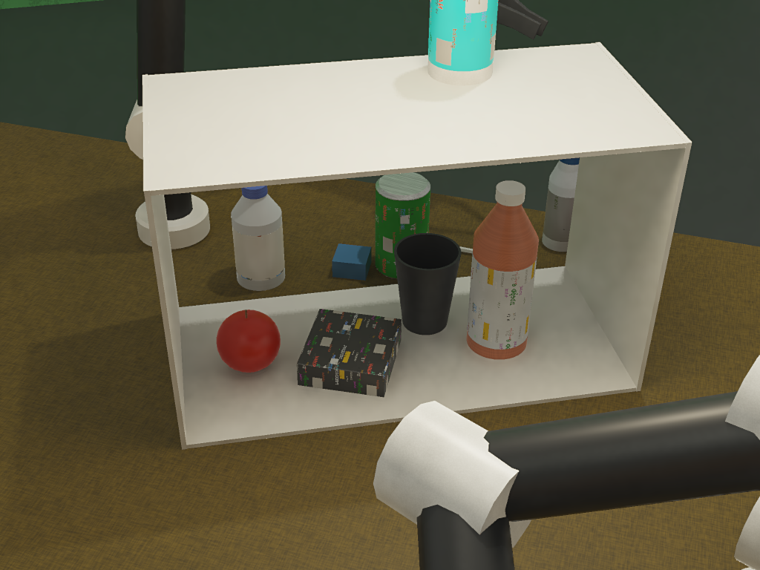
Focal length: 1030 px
| 3D distance between the can at 398,215 and the cup at 426,285 | 0.12 m. |
| the point at 725,460 depth value | 0.59 m. |
| the point at 689,254 to the bottle at 258,240 dist | 0.56 m. |
